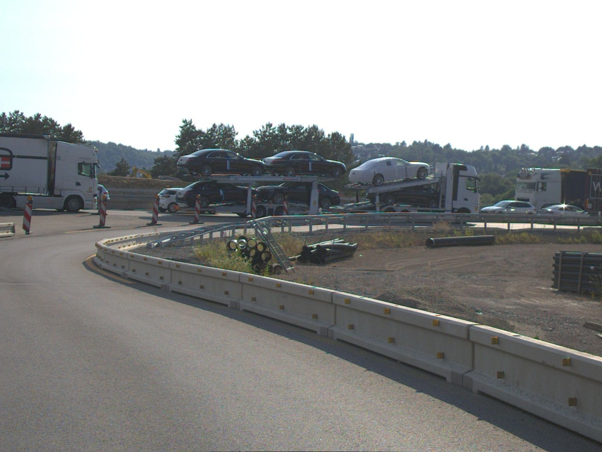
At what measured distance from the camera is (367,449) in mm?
7797

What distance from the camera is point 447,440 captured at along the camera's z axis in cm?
826

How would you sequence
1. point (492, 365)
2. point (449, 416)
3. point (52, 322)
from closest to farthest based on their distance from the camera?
point (449, 416) → point (492, 365) → point (52, 322)

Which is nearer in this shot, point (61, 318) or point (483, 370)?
point (483, 370)

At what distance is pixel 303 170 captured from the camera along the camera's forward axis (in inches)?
2989

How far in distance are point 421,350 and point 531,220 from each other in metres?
65.9

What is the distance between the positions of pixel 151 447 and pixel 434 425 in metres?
1.99

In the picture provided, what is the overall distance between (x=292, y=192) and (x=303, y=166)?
5.50ft

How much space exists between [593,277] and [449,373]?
22.1m

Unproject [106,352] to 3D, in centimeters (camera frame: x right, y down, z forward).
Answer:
(-194, 125, 1285)

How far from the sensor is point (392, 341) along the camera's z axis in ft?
41.4

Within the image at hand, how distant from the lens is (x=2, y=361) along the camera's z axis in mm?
12173

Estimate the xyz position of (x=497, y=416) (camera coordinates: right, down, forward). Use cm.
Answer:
(139, 134, 911)

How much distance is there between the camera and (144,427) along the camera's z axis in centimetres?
869

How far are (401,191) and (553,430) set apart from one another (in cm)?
7093

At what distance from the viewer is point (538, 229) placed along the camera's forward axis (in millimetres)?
75186

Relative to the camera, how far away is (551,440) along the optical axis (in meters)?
8.32

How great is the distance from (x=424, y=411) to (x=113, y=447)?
99.3 inches

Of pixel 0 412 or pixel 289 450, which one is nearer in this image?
pixel 289 450

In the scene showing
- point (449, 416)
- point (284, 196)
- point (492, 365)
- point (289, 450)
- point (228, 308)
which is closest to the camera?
point (289, 450)

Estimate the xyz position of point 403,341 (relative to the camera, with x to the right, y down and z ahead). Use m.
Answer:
(0.95, 1.07, 12.02)

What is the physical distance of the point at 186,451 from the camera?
799 centimetres

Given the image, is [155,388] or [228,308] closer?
[155,388]
